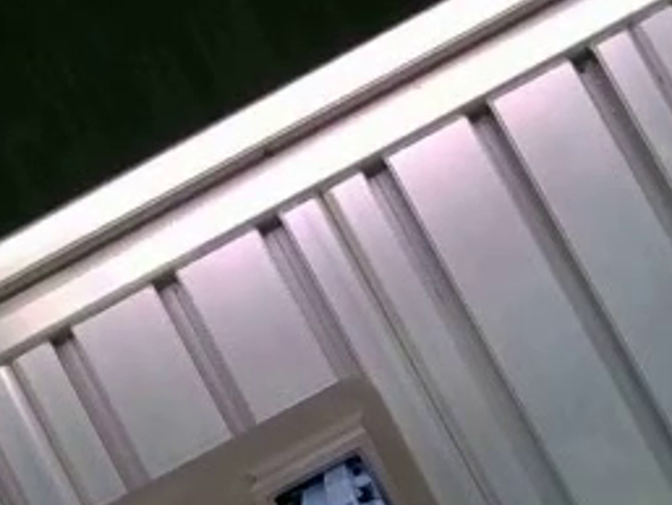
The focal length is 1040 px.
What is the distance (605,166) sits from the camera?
351mm

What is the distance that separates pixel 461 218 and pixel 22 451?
0.545 ft

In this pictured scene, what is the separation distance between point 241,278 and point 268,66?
2.728 feet

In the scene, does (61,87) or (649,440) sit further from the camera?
(61,87)

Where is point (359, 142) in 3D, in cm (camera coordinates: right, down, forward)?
(0.8, -3.7, 35.0)

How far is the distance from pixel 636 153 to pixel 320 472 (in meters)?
0.153

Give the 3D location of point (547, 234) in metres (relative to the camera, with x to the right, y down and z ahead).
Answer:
(0.071, -0.006, 0.350)

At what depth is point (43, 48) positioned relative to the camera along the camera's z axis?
1156 mm

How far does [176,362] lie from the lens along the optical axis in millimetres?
343

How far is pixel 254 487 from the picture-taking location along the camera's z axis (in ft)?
1.000

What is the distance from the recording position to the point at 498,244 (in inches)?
13.71

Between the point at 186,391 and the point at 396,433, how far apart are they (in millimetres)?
71

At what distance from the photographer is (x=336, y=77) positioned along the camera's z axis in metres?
0.350

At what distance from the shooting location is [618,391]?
13.56 inches

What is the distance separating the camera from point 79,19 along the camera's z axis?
115.9 cm

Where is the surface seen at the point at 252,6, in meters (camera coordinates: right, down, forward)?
(-0.093, -0.272, 1.157)

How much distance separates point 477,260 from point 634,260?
0.171ft

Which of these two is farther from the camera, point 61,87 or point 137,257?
point 61,87

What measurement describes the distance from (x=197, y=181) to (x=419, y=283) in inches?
3.23

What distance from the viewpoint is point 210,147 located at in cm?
34.8

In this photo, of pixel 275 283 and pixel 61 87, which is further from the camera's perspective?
pixel 61 87
